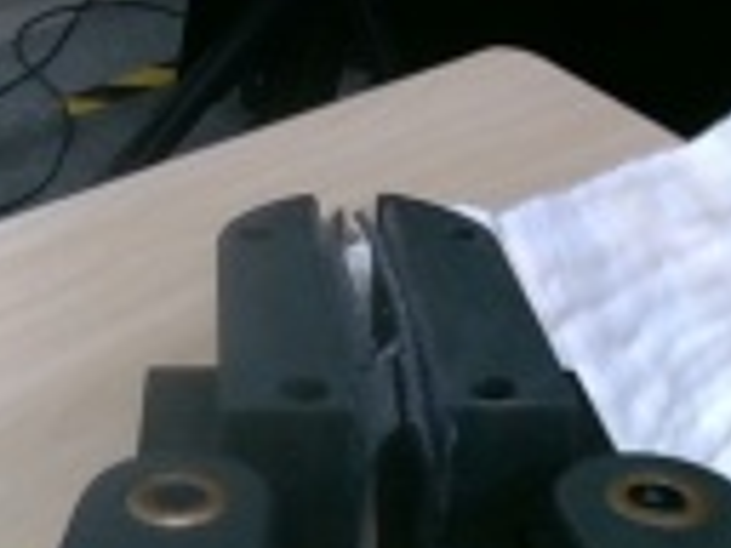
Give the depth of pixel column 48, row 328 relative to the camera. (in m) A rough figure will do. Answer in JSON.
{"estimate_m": 0.46}
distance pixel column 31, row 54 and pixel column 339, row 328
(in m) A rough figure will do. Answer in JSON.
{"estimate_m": 1.83}
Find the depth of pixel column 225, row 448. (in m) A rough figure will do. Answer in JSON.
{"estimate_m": 0.08}
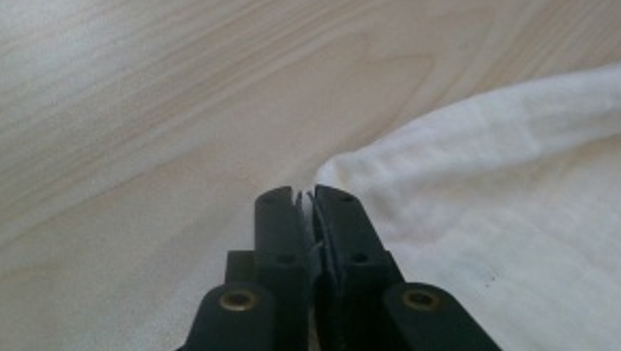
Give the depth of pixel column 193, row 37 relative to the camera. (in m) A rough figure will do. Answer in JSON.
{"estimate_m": 0.15}
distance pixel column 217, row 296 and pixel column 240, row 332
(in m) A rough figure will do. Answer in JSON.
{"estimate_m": 0.01}
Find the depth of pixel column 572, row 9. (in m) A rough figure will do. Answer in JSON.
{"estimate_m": 0.20}
